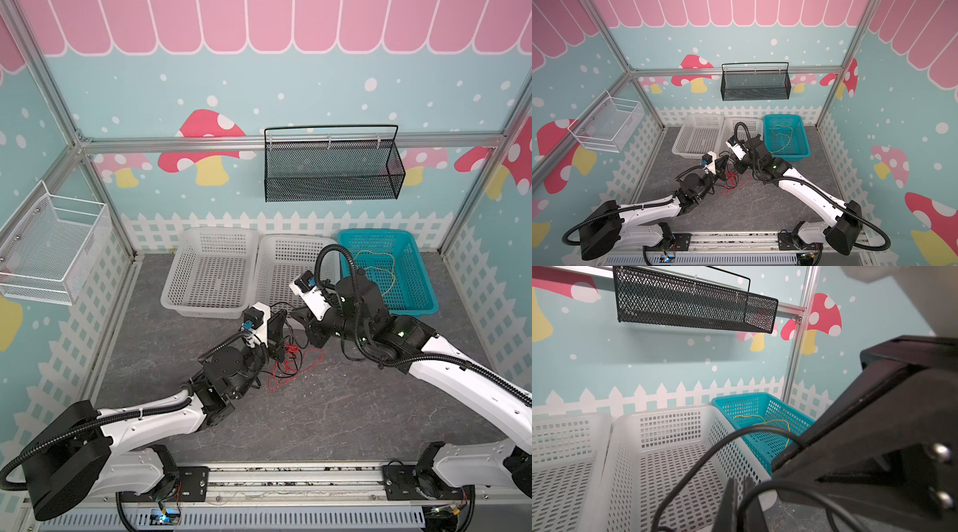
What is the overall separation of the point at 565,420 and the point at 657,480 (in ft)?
0.823

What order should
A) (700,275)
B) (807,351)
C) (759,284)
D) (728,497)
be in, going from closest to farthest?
(728,497)
(700,275)
(759,284)
(807,351)

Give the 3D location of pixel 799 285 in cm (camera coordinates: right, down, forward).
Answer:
(22.7, -44.5, 71.9)

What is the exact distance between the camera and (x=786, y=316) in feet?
2.463

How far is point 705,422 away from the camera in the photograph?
555 millimetres

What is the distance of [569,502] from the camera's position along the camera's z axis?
0.332 metres

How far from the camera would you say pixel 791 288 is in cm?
69.9

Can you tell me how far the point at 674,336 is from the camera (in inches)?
20.12

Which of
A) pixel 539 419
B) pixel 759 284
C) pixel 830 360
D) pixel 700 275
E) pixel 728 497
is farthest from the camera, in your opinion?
pixel 830 360

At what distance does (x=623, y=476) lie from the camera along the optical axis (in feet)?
1.111

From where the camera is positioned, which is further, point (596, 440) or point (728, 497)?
point (596, 440)

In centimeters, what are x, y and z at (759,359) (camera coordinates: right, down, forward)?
(6.2, -16.1, 74.3)

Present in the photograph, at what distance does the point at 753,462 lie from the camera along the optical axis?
1.205 ft

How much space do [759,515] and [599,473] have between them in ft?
1.076

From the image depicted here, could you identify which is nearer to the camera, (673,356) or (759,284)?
(673,356)

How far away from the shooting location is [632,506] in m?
0.338

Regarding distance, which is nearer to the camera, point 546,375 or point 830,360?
point 546,375

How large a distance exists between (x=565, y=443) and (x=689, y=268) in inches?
20.65

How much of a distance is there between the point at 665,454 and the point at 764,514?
0.962ft

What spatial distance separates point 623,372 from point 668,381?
4.99 inches

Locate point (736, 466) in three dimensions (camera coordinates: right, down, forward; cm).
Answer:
(-2.0, 14.5, 41.3)

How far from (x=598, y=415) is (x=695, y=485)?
29.1 centimetres

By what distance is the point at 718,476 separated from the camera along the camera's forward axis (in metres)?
0.448
